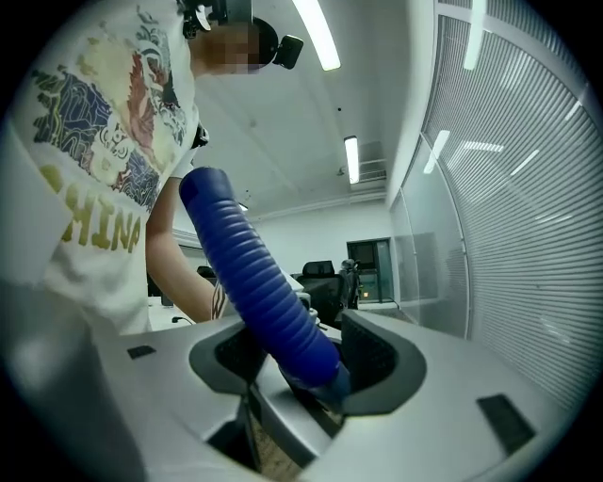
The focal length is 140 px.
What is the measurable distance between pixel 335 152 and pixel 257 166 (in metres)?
1.899

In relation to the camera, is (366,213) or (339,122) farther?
(366,213)

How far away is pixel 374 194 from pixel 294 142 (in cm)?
245.6

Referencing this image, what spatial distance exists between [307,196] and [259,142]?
2.179 metres

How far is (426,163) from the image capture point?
1.403 metres

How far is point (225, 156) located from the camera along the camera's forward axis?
2820 millimetres

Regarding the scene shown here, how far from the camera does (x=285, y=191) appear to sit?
4.152 m

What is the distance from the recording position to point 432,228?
154.5cm

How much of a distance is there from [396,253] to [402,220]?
1048mm

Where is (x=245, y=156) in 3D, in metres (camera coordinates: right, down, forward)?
(-1.370, -1.982, 2.882)

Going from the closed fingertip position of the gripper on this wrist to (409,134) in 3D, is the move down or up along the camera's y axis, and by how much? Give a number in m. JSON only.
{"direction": "up", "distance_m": 1.735}

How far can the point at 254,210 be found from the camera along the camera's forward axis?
203.21 inches

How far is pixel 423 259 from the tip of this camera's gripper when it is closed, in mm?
2673

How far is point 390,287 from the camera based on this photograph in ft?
11.560

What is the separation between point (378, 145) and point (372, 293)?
3768mm

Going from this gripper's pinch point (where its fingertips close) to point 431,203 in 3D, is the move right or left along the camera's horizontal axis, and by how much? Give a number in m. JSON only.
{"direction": "right", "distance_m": 1.714}

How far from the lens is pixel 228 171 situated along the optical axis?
3296 millimetres

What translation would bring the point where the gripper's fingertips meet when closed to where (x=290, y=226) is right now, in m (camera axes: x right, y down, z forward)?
(-0.452, -0.568, 4.657)

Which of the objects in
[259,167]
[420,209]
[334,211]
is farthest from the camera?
[334,211]

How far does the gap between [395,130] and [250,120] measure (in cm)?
275.2

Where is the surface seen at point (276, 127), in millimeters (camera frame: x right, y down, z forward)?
(-530, -2186, 2260)

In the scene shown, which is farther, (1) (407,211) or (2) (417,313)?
(1) (407,211)

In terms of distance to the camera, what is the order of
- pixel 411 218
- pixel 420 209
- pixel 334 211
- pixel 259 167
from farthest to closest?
pixel 334 211, pixel 259 167, pixel 411 218, pixel 420 209

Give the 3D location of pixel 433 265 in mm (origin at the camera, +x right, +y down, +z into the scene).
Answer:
(1797, 325, 1550)

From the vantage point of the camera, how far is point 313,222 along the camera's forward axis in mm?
4479

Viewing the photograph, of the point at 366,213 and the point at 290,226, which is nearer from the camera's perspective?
the point at 366,213

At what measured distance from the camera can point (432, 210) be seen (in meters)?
1.486
